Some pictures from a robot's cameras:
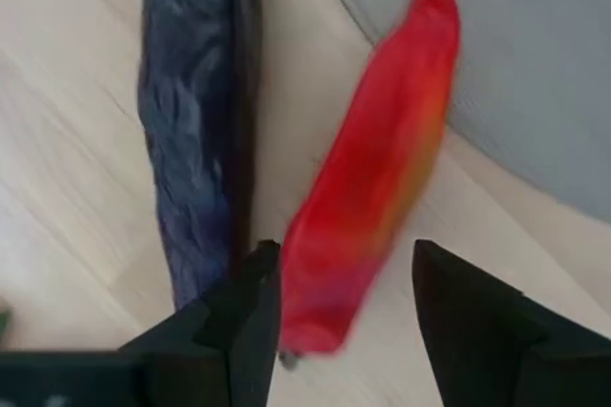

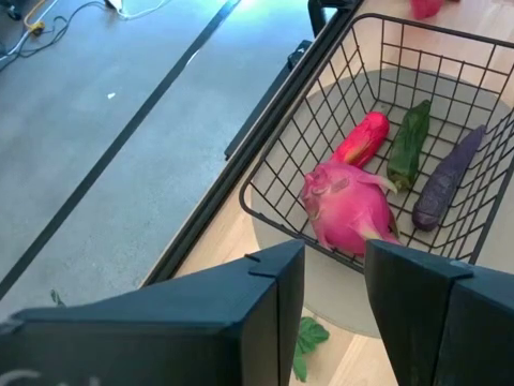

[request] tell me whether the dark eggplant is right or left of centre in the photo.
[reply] right
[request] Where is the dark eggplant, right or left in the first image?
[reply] left
